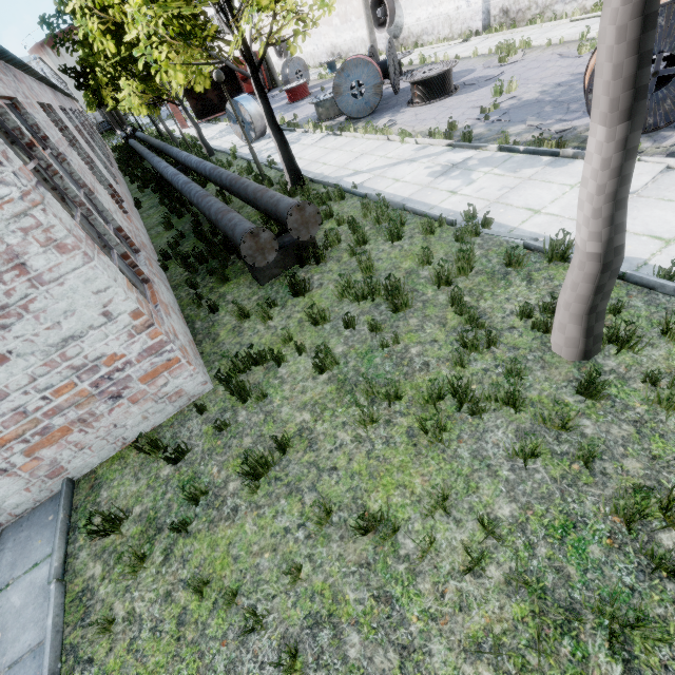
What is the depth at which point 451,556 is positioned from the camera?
3.05m

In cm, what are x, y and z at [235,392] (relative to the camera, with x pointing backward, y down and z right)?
(-498, 82, -150)

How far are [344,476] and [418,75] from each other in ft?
50.4

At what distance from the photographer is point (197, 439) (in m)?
4.93

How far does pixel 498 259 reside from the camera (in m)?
5.62

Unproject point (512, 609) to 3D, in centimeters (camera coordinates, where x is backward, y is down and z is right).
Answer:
(-269, 217, 139)

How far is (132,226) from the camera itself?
31.6 feet

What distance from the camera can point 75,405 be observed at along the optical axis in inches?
180

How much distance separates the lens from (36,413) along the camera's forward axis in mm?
4375

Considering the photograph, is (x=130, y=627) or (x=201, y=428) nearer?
(x=130, y=627)

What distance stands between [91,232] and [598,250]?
719 centimetres

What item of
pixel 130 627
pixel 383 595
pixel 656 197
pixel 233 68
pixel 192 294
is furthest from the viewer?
pixel 233 68

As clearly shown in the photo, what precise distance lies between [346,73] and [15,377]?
1537 centimetres

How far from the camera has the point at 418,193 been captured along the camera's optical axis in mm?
8180

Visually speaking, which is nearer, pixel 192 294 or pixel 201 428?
pixel 201 428

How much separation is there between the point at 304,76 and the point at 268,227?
23607 mm

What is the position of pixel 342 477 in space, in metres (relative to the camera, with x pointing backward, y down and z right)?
(-3.87, 1.60, 0.05)

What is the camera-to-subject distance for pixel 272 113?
9.67 m

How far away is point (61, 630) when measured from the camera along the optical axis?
3.62 meters

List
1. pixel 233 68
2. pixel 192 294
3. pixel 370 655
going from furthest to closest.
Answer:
pixel 233 68 > pixel 192 294 > pixel 370 655

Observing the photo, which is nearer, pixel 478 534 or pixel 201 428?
pixel 478 534

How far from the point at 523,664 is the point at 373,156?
11.8 m

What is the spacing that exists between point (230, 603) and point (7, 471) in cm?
370
